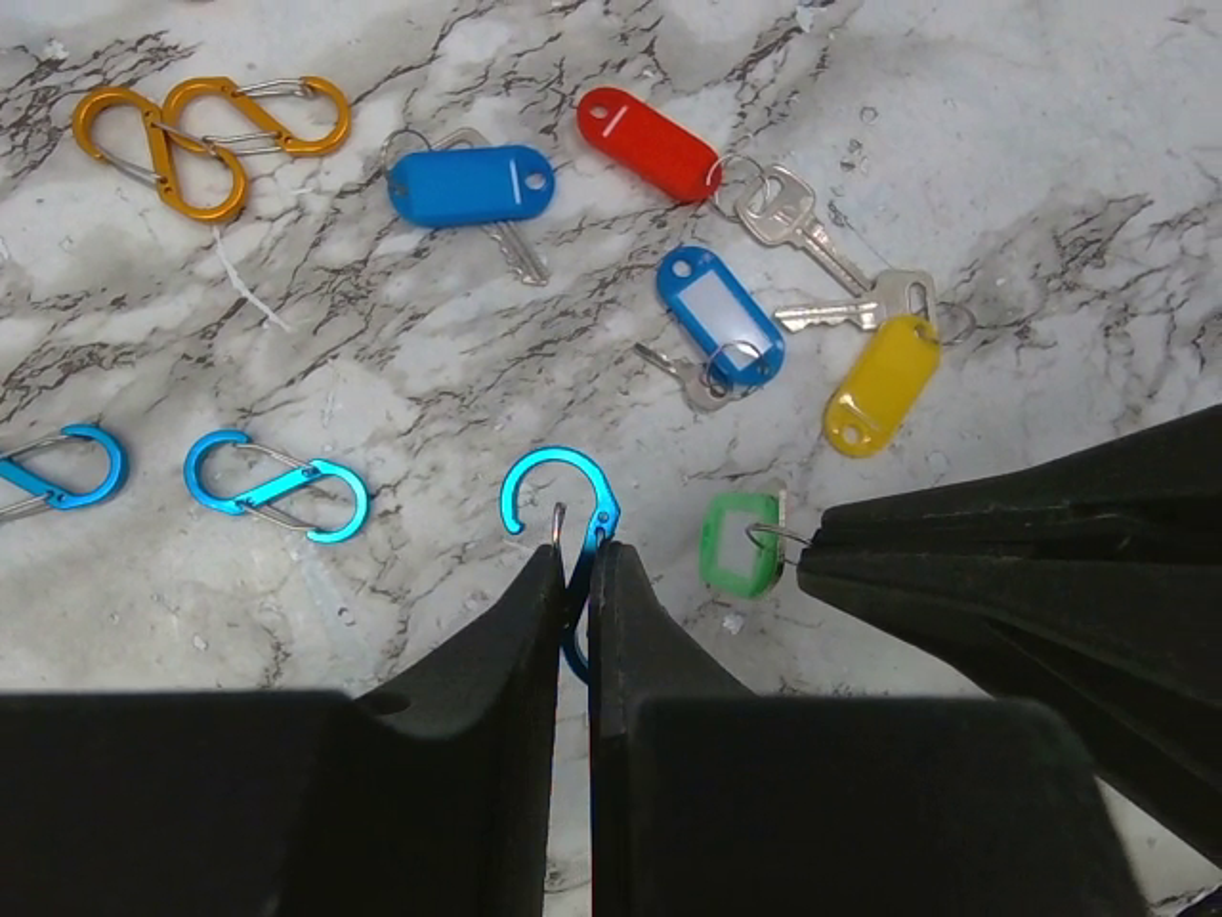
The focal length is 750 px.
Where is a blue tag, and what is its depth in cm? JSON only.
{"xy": [468, 188], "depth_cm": 21.8}
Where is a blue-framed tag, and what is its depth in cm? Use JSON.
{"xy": [720, 316], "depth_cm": 22.6}
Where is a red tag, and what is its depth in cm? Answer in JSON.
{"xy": [650, 144], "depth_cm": 22.5}
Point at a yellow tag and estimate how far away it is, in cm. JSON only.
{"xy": [883, 384], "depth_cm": 23.1}
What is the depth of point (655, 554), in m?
0.224
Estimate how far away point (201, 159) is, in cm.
21.5
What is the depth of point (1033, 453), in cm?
23.9
